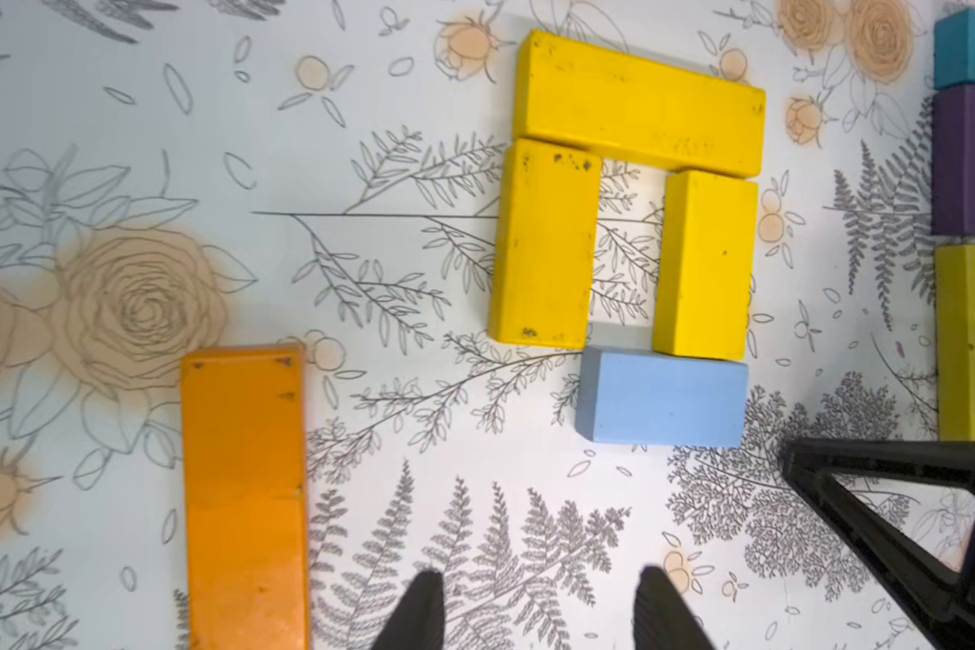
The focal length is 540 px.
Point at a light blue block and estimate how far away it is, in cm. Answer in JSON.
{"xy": [647, 398], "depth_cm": 17.9}
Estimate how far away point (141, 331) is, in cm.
14.4
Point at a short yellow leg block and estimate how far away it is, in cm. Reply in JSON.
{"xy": [547, 216], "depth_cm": 16.6}
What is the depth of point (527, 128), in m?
0.16
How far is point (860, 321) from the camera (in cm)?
23.0
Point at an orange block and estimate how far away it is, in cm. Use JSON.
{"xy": [241, 384], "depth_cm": 14.0}
